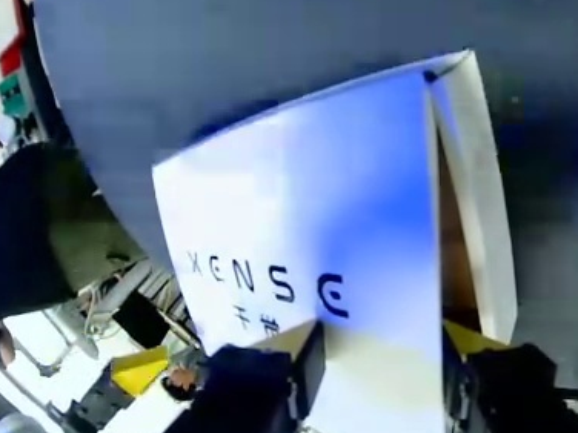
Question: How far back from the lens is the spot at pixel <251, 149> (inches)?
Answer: Roughly 4.6in.

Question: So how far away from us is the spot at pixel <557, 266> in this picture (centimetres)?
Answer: Roughly 10.8cm.

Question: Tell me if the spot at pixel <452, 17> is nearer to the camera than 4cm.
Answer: No.

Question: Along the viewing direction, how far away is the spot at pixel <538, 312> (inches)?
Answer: Roughly 5.1in.

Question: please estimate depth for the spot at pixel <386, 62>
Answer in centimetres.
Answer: Roughly 10.5cm.

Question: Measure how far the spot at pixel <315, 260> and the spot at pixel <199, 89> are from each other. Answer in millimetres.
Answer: Roughly 140mm.

